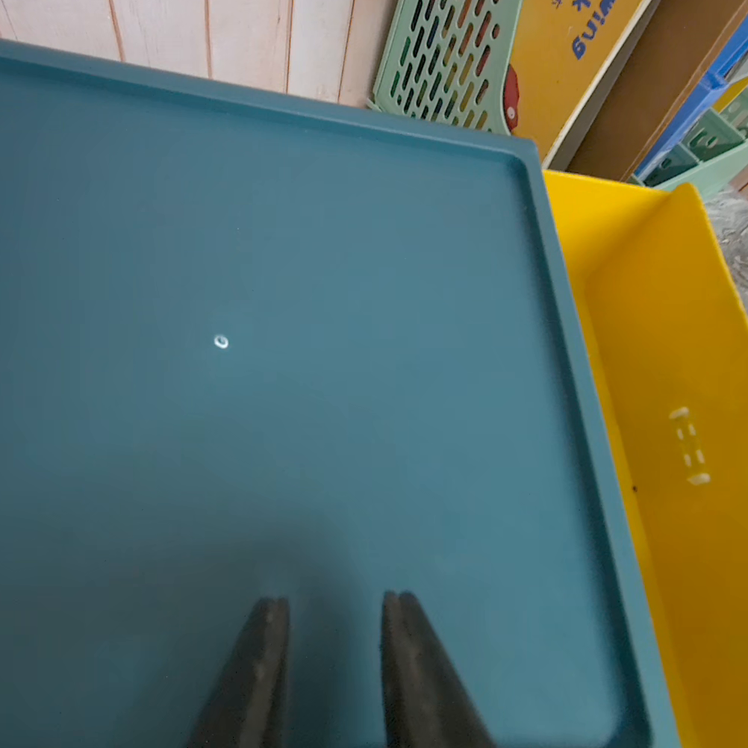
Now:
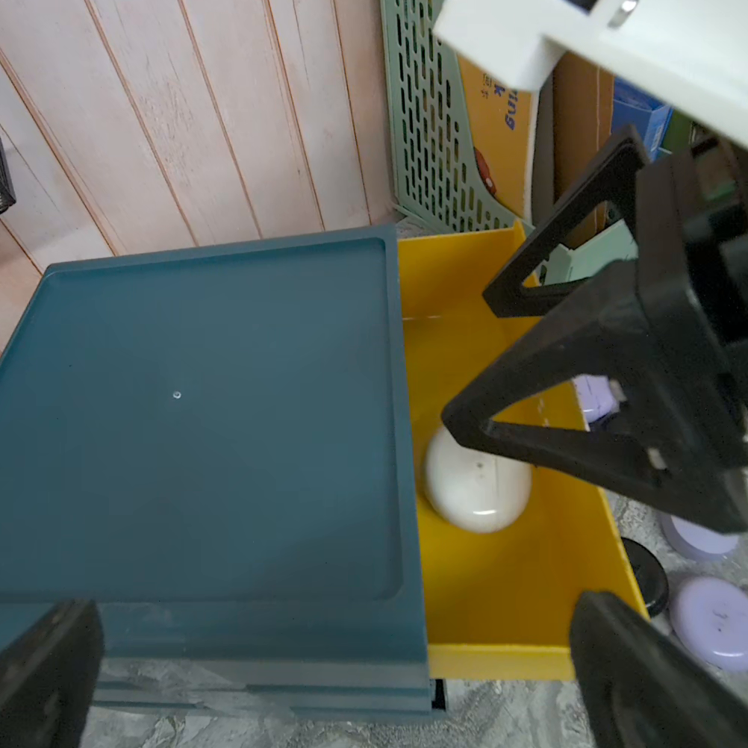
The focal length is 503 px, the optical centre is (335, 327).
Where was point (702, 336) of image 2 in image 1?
moved
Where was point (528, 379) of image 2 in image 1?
moved
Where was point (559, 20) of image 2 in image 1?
moved
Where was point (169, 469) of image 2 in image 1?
[230, 478]
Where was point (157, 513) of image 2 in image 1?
[216, 564]
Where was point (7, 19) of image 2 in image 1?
out of view
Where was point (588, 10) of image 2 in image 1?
moved
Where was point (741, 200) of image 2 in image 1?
moved
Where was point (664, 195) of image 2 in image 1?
moved
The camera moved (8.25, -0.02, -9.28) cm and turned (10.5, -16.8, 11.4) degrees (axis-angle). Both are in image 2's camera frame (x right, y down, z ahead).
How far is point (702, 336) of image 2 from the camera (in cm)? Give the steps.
Same point in image 1: it moved, so can't triangulate
Depth by eye ≈ 9.8 cm
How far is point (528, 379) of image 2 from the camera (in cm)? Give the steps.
Same point in image 1: it moved, so can't triangulate
Depth by eye ≈ 12.7 cm
